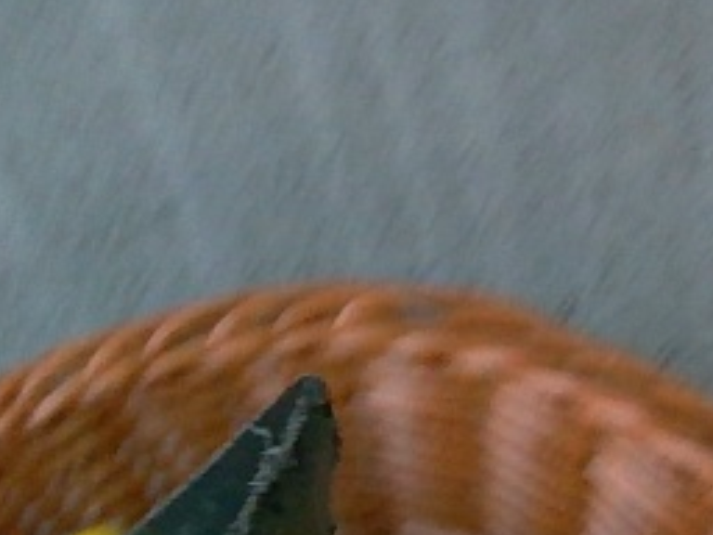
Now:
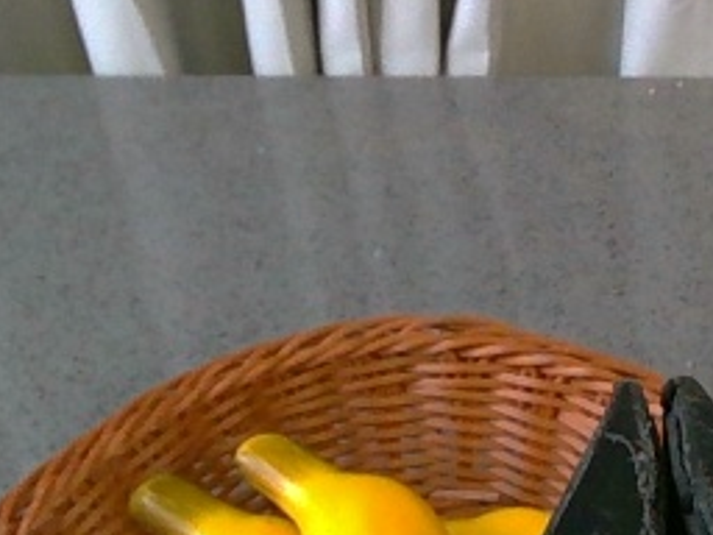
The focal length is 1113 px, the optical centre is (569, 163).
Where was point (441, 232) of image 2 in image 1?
[444, 54]
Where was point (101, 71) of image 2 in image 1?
out of view
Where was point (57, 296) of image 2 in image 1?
out of view
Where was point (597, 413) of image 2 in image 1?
[652, 478]
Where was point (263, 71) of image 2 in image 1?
out of view
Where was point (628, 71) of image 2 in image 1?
out of view
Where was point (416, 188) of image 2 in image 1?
out of view
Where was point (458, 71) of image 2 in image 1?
out of view
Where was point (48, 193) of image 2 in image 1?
out of view
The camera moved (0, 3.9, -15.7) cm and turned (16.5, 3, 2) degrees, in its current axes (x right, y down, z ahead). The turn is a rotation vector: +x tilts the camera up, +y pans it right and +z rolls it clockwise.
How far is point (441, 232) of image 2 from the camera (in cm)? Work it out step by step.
Same point in image 1: (444, 54)
Lens distortion: small
With the camera's turn undone = (444, 54) rotated by (-16.5, -3, -2) degrees = (384, 383)
Disparity in y = 383 - 232 = 151 px
Pixels from centre = 383 - 163 = 220 px
Depth = (focal length * move down - pixels from centre * move ahead) / disparity = (1113 * 3.9 - 220 * (-15.7)) / 151 = (4340.7 - (-3454)) / 151 = 7794.7 / 151 = 51.6 cm
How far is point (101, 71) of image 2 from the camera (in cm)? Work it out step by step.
Same point in image 1: out of view, so can't triangulate
Estimated depth ≈ 65.8 cm
